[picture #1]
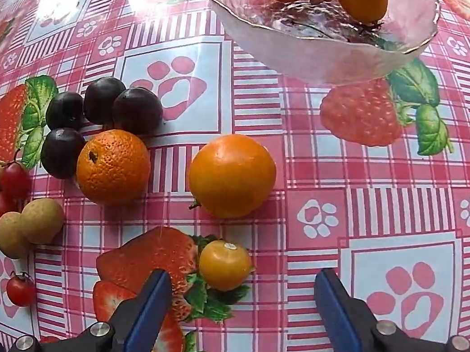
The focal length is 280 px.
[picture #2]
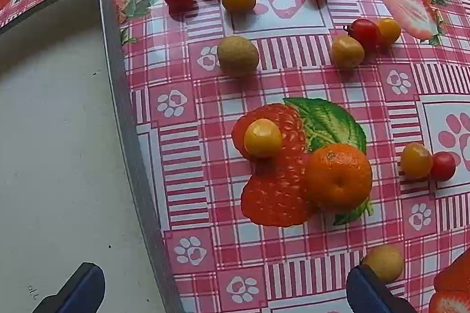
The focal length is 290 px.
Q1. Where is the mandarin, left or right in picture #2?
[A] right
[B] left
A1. A

